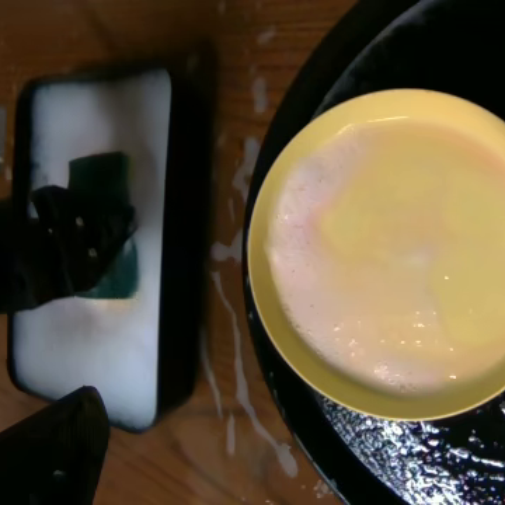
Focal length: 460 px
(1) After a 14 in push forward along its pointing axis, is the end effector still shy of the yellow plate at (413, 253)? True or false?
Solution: False.
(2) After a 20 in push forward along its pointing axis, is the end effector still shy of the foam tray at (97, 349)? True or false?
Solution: False.
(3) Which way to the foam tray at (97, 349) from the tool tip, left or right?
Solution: Left, judging by the image.
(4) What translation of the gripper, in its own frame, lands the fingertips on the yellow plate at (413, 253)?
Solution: Move 2.2 in to the right, 1.6 in down and 6.7 in forward.
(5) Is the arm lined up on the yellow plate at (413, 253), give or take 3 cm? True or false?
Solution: False.
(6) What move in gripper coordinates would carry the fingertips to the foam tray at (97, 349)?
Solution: The TCP reaches the foam tray at (97, 349) after a tool-frame translation of 6.9 in to the left, 5.8 in down and 8.6 in forward.
